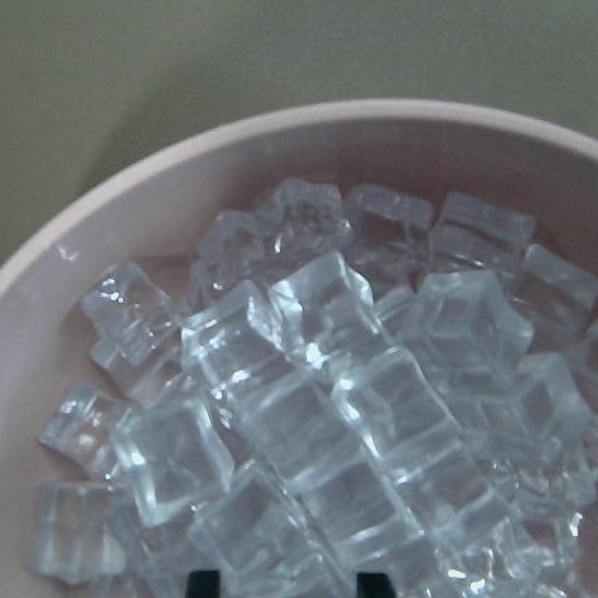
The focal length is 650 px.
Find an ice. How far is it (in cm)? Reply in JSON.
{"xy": [171, 455], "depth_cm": 16.3}
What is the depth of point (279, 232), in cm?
17.2
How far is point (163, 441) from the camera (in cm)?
16.3
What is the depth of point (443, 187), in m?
0.163
